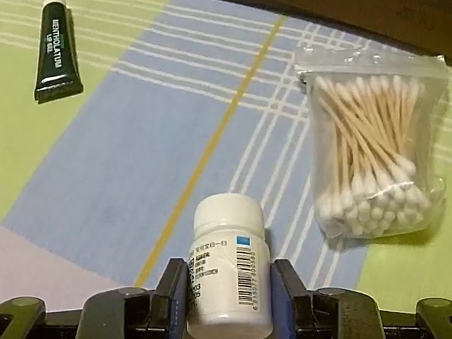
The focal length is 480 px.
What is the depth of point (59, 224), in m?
0.191
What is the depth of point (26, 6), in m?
0.286
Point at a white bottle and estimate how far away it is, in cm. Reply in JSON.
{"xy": [230, 278], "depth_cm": 13.0}
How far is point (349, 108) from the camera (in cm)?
19.6
